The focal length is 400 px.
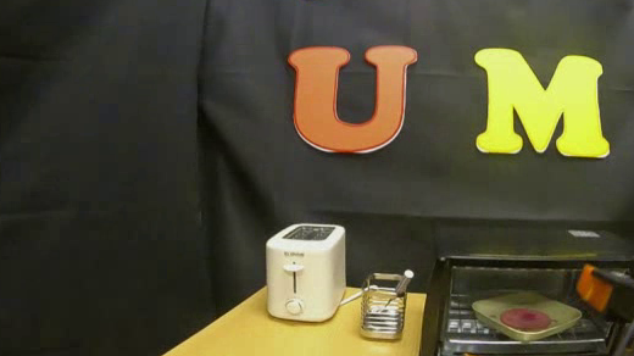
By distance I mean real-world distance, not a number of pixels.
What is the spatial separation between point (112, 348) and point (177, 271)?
27.5 centimetres

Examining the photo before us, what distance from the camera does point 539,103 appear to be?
76.6 centimetres

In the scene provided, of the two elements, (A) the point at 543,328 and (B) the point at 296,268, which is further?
(B) the point at 296,268

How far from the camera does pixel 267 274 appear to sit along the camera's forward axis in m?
0.623

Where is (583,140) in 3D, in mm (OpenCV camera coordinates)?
(596, -106, 730)

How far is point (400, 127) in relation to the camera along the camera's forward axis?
851mm

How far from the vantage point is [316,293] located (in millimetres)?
599

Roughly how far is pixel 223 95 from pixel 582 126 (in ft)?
2.805

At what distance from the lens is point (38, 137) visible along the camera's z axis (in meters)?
0.598

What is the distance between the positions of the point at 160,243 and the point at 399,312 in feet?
1.911

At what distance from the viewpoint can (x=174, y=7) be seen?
0.822 m

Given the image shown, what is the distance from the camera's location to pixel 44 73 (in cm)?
58.8

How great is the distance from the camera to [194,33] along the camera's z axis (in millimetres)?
885

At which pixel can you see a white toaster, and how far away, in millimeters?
(305, 270), 598 millimeters

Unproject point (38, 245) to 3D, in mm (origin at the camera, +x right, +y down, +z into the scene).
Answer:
(-546, 134, 602)

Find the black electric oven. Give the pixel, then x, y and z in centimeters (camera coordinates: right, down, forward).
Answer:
(530, 307), at (31.4, 21.8, 48.5)

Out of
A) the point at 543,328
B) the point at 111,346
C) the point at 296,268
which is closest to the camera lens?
the point at 543,328

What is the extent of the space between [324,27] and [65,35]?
1.998 feet

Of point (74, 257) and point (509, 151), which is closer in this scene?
point (74, 257)

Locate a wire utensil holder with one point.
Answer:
(384, 305)
